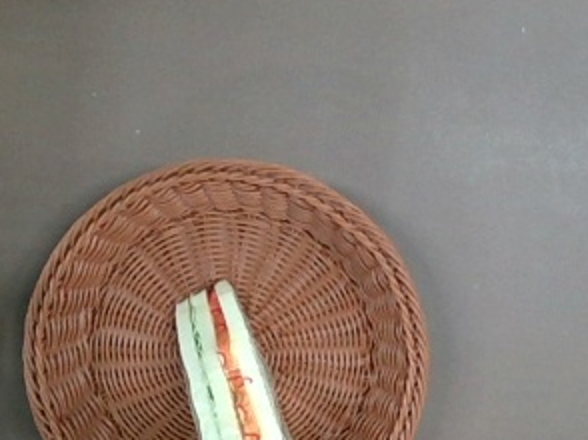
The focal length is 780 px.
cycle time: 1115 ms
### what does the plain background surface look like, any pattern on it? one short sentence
It's a plain dark grey surface with a few tiny pale specks.

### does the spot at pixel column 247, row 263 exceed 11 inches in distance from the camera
Yes

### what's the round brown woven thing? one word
Basket

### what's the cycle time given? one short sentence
The cycle time is 1115 ms.

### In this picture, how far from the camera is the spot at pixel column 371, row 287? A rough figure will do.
~23 inches

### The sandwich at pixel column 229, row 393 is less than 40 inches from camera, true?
Yes

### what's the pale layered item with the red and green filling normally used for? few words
eating as a snack

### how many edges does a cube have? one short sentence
A cube has 12 edges.

